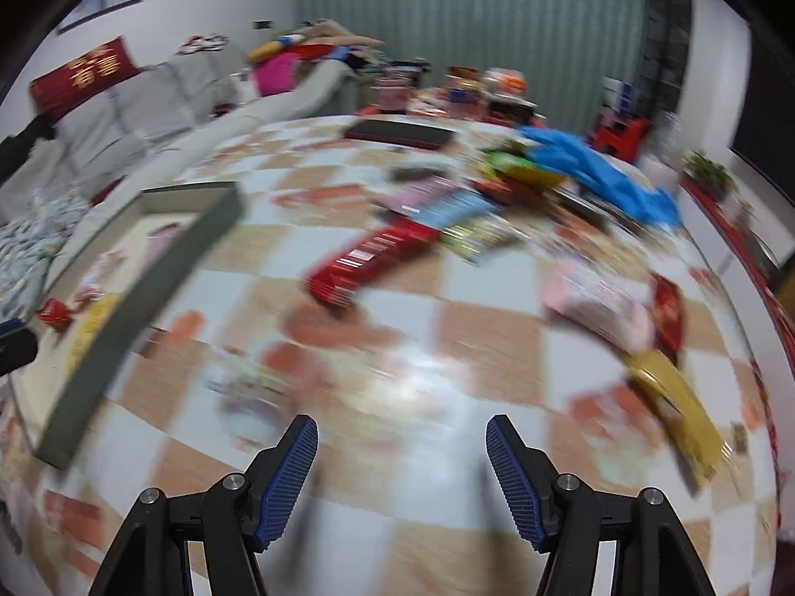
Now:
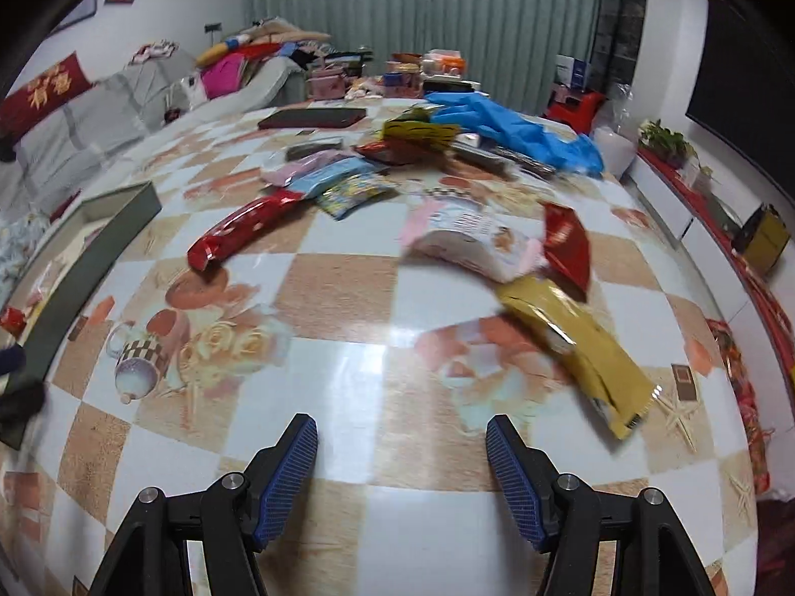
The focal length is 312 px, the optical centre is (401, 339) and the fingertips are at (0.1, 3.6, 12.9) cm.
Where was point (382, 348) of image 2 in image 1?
[540, 408]
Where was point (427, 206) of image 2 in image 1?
[557, 264]
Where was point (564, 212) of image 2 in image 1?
[672, 287]
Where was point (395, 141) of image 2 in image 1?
[512, 183]
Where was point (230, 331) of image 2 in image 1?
[382, 381]
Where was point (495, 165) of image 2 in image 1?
[597, 218]
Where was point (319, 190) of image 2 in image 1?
[445, 226]
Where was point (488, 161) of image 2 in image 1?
[590, 213]
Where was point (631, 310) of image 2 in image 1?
[709, 376]
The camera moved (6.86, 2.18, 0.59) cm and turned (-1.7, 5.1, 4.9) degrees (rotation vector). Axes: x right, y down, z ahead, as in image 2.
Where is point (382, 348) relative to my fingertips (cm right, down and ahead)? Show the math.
In image 1: (540, 408)
Lens distortion: too large to triangulate
Depth by eye ≈ 14.3 cm
Right of the camera = (x − centre x) × depth / focal length = (382 − 401) × 14.3 / 312 = -0.9 cm
Down from the camera = (y − centre y) × depth / focal length = (348 − 339) × 14.3 / 312 = 0.4 cm
From the fingertips = (right, down, depth) − fingertips = (-0.9, 0.4, 14.3) − (0.1, 3.6, 12.9) = (-1.0, -3.2, 1.4) cm
Would closing now pinch that exact spot? no
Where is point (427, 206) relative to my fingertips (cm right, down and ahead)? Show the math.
In image 1: (557, 264)
Lens distortion: too large to triangulate
Depth by eye ≈ 18.7 cm
Right of the camera ≈ 1.6 cm
Down from the camera ≈ -8.5 cm
From the fingertips = (right, down, depth) − fingertips = (1.6, -8.5, 18.7) − (0.1, 3.6, 12.9) = (1.5, -12.1, 5.8) cm
Would closing now pinch that exact spot? no
